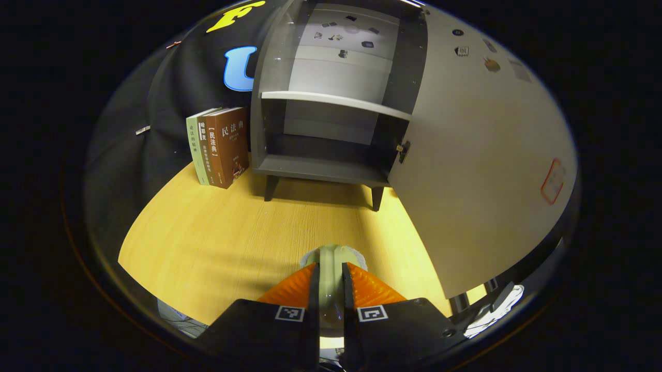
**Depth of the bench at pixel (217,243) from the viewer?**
The camera is 30.2 cm from the bench at pixel (217,243).

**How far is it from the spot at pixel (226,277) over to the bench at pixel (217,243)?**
It's about 10.0 cm.

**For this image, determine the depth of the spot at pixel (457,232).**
About 17.8 cm.

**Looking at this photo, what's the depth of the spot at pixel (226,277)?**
It's 24.2 cm away.

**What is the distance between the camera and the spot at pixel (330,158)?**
About 46.4 cm from the camera.

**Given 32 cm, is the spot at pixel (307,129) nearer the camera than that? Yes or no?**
no

